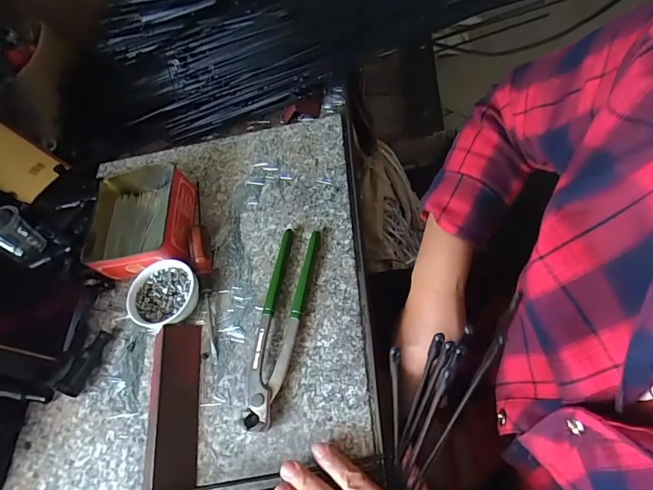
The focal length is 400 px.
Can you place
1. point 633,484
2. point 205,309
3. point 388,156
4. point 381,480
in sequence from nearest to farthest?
1. point 633,484
2. point 381,480
3. point 205,309
4. point 388,156

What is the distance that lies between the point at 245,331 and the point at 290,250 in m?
0.096

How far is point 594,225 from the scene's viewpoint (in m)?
0.237

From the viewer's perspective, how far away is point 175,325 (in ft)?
1.347

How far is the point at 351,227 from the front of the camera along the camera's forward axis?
17.11 inches

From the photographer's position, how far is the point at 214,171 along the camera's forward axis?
1.734 feet

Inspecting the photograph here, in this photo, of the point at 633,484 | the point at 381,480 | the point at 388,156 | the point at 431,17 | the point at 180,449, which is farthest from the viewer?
the point at 388,156

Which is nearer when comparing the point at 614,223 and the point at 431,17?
the point at 614,223

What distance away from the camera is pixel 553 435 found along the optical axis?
0.266 metres

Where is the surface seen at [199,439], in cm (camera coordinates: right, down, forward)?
(-11.4, 17.6, 36.7)

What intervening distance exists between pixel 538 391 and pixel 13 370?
0.484 metres

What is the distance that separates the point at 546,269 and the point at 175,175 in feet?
1.325

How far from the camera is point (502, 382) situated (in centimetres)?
33.5

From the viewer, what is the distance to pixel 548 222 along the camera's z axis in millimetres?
251

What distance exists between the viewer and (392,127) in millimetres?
1481

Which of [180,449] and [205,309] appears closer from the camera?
[180,449]

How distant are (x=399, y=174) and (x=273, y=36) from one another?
49.4cm

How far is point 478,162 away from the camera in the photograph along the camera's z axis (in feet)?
1.236

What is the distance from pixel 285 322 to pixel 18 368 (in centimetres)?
26.7

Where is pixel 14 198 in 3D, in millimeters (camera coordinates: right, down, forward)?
(-418, -63, 559)

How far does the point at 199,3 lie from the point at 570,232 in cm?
59.7

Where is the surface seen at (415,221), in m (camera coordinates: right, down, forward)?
(0.229, -0.060, 1.006)

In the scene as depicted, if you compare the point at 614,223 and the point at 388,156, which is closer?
the point at 614,223
